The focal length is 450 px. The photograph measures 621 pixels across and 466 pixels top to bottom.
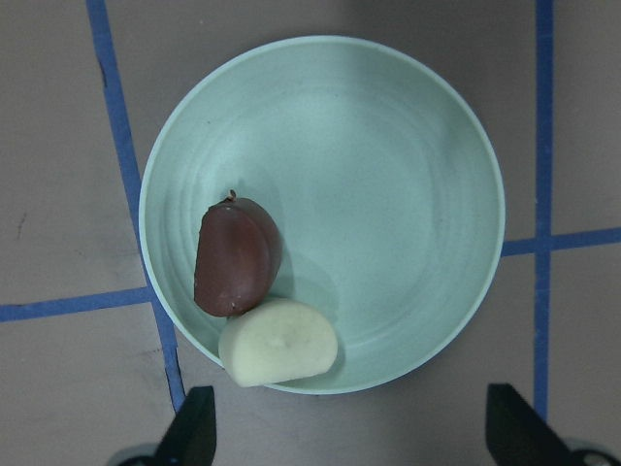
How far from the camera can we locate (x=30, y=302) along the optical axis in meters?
0.274

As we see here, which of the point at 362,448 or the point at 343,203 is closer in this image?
the point at 343,203

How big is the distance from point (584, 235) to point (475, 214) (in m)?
0.080

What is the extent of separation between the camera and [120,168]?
257 mm

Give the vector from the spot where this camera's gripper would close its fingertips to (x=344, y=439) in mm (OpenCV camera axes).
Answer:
(9, 84, 147)

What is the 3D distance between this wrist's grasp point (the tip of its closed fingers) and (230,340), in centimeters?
9.6

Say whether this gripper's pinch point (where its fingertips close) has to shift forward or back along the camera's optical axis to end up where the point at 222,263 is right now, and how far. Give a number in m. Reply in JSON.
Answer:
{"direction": "forward", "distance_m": 0.069}

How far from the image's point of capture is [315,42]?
22.2 cm

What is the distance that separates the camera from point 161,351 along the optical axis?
11.25 inches

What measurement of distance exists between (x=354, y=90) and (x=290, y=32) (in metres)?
0.047

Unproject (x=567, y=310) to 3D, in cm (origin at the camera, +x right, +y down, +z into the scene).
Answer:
(16.4, 5.1, 29.2)

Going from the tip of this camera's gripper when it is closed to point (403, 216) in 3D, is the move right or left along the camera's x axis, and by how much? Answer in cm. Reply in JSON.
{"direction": "right", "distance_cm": 4.1}

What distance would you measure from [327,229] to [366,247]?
0.086ft

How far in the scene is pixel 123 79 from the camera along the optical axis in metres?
0.246

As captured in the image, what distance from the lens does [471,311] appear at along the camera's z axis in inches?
10.17

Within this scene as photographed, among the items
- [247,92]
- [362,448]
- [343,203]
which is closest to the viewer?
[247,92]

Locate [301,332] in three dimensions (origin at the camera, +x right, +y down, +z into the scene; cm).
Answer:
(-0.7, 5.4, 24.3)

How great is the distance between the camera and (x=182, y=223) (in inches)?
10.16

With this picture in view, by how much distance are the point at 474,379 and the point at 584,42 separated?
0.216 metres

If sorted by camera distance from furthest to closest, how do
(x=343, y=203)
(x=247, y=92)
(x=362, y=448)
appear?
(x=362, y=448) → (x=343, y=203) → (x=247, y=92)

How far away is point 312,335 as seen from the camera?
245mm

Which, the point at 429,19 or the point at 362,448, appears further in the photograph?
the point at 362,448

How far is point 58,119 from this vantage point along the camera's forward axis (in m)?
0.249

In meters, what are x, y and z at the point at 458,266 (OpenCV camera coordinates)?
(0.086, 0.020, 0.268)

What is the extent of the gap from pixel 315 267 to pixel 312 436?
122mm

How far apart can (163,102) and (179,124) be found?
0.096ft

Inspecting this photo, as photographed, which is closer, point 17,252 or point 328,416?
point 17,252
